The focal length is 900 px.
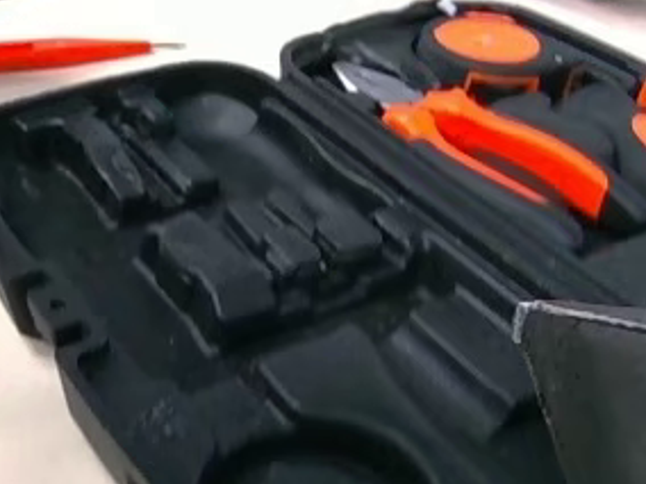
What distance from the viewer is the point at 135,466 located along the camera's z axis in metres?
0.214

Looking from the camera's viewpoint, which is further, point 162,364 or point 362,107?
point 362,107

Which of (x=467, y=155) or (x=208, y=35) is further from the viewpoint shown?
(x=208, y=35)

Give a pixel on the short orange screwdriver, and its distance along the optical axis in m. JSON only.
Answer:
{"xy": [53, 53], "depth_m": 0.423}

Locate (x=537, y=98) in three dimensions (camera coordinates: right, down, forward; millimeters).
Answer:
(85, -57, 381)

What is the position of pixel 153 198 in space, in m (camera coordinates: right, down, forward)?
(-0.061, -0.016, 0.322)

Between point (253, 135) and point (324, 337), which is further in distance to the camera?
point (253, 135)

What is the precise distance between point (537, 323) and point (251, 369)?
0.539 ft

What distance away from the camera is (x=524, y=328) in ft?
0.353

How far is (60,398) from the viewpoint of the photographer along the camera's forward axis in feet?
0.884

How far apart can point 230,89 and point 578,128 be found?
136mm

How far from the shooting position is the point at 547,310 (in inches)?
4.01

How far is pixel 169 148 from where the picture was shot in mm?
346

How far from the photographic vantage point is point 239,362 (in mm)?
266

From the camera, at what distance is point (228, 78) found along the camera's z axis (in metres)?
0.375

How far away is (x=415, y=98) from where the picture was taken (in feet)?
1.247

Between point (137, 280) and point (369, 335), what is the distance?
0.079 meters

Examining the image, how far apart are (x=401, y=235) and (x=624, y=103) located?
0.132m
